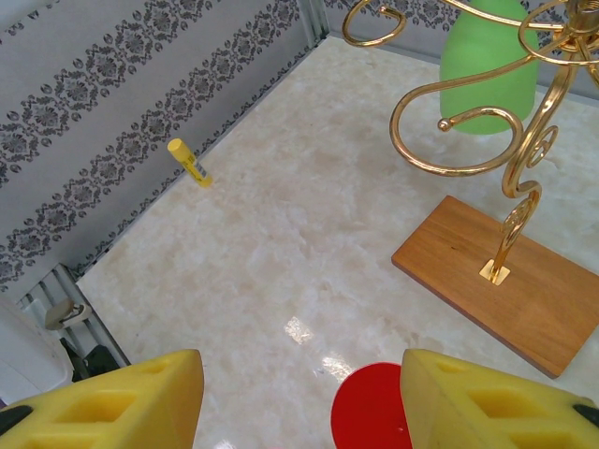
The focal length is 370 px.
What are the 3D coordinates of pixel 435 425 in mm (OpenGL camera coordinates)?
(27, -39, -73)

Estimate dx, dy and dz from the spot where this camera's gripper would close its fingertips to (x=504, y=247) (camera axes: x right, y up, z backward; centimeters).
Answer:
(21.0, 1.6, -28.2)

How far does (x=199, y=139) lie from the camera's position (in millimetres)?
773

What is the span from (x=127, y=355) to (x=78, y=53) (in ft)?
1.498

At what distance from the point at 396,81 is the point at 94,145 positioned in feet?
1.777

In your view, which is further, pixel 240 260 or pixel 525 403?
pixel 240 260

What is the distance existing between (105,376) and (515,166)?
26.2cm

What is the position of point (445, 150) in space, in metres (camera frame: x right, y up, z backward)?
(0.221, 0.119, -0.557)

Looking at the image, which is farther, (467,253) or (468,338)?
(467,253)

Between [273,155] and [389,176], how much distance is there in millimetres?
213

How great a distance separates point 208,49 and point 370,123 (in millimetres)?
338

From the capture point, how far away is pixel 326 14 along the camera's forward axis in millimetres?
798

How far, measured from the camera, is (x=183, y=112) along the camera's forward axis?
71.7cm

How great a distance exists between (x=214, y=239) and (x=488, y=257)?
399 millimetres

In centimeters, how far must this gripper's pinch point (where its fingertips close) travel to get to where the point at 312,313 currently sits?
40.5

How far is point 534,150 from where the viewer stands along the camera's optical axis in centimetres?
25.4

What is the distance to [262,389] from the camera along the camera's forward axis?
18.08 inches

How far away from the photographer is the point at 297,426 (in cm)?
42.6

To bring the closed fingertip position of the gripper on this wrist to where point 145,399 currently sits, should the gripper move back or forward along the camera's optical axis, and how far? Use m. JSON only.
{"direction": "back", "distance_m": 0.027}

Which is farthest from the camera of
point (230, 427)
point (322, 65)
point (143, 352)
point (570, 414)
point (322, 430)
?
point (322, 65)

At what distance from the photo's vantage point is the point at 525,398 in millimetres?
68

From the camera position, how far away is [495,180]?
0.508 m

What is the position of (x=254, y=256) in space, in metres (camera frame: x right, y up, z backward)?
(-0.069, -0.043, -0.562)

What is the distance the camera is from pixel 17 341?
1.034 feet

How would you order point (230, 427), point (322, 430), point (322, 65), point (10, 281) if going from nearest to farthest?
1. point (322, 430)
2. point (230, 427)
3. point (10, 281)
4. point (322, 65)

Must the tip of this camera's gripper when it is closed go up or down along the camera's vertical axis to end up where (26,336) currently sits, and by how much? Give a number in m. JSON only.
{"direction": "down", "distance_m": 0.061}
